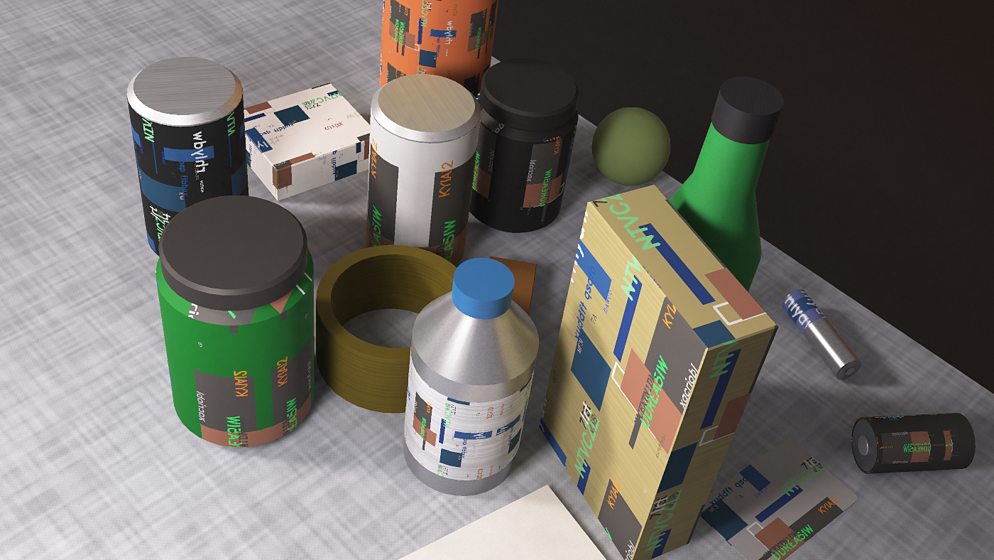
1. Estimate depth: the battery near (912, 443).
about 65.9 cm
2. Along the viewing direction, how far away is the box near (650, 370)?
about 53.9 cm
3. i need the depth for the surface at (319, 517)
about 61.6 cm
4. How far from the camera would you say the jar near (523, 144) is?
about 73.2 cm
